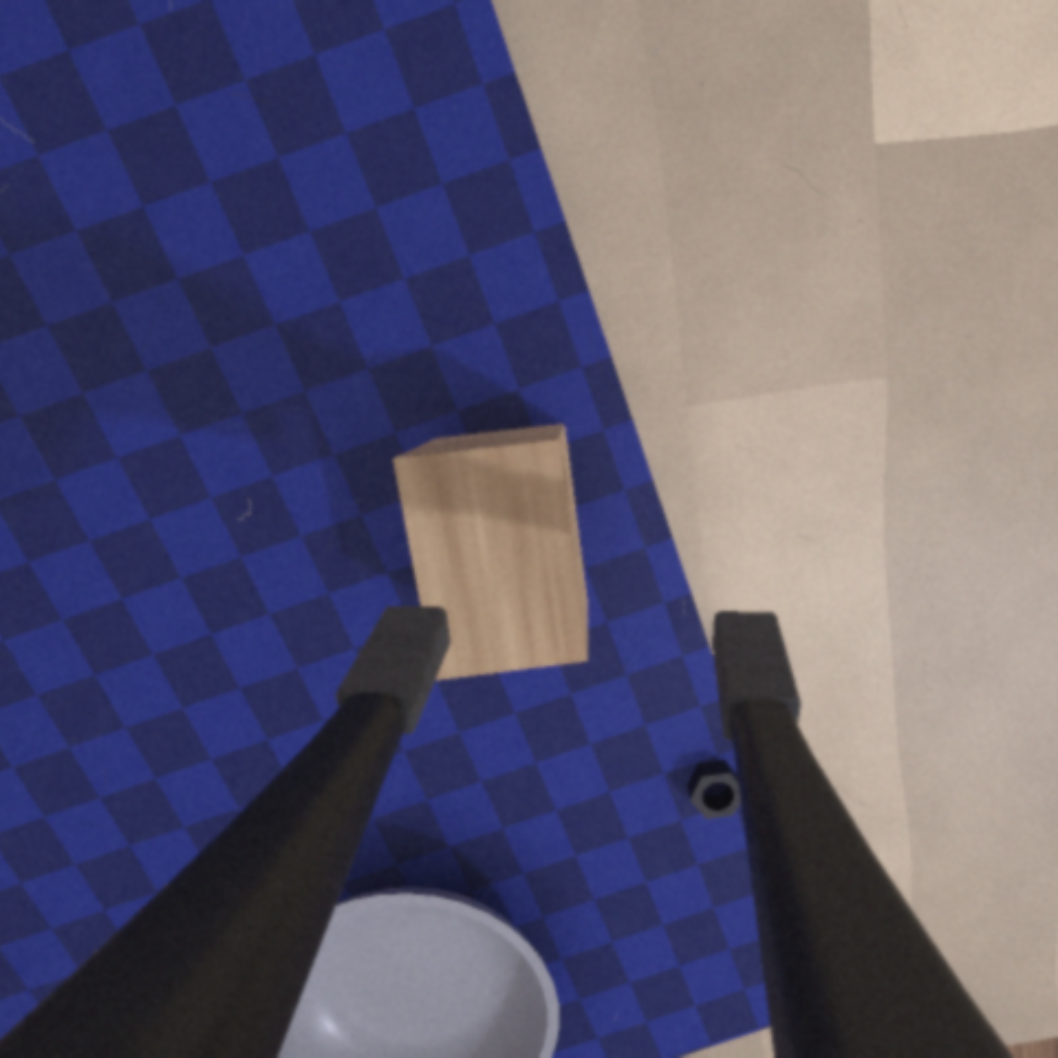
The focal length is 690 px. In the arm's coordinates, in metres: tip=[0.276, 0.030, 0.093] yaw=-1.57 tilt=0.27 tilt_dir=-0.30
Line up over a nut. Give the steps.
Nut: pixel (721, 801)
Going straight down, the gripper lands at: (582, 533)
Offset right in the image ≈ 0.037 m
Offset up in the image ≈ -0.074 m
Image right, in the arm's axes = (cos(yaw), sin(yaw)) = (cos(-1.57), sin(-1.57)) = (0.001, -1.000)
Image up, in the arm's axes = (-sin(yaw), cos(yaw)) = (1.000, 0.001)
Move = offset right * image right + offset up * image up = 0.037 * (0.001, -1.000) + (-0.074) * (1.000, 0.001) = (-0.074, -0.037) m
Goal = tip + move = (0.276, 0.030) + (-0.074, -0.037) = (0.202, -0.007) m
Length of the move = sqrt((-0.074)^2 + (-0.037)^2) = 0.083 m
Already lined up (within 0.02 m)? 0.083 >= 0.02, so no
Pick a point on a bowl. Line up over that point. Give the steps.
Bowl: pixel (424, 984)
Going straight down, the gripper lands at: (582, 533)
Offset right in the image ≈ -0.045 m
Offset up in the image ≈ -0.130 m
Image right, in the arm's axes = (cos(yaw), sin(yaw)) = (cos(-1.57), sin(-1.57)) = (0.001, -1.000)
Image up, in the arm's axes = (-sin(yaw), cos(yaw)) = (1.000, 0.001)
Move = offset right * image right + offset up * image up = -0.045 * (0.001, -1.000) + (-0.130) * (1.000, 0.001) = (-0.130, 0.045) m
Goal = tip + move = (0.276, 0.030) + (-0.130, 0.045) = (0.146, 0.075) m
Length of the move = sqrt((-0.130)^2 + 0.045^2) = 0.138 m
Already lined up (within 0.02 m)? 0.138 >= 0.02, so no
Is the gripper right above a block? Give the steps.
Block: pixel (497, 547)
Going straight down, the gripper lands at: (582, 533)
Offset right in the image ≈ -0.016 m
Offset up in the image ≈ 0.006 m (measured in the arm's xy plane; from this camera angle, the point appears below the landing spot)
Image right, in the arm's axes = (cos(yaw), sin(yaw)) = (cos(-1.57), sin(-1.57)) = (0.001, -1.000)
Image up, in the arm's axes = (-sin(yaw), cos(yaw)) = (1.000, 0.001)
Move = offset right * image right + offset up * image up = -0.016 * (0.001, -1.000) + 0.006 * (1.000, 0.001) = (0.006, 0.016) m
Goal = tip + move = (0.276, 0.030) + (0.006, 0.016) = (0.282, 0.046) m
Length of the move = sqrt(0.006^2 + 0.016^2) = 0.017 m
Lined up (within 0.02 m)? 0.017 < 0.02, so yes
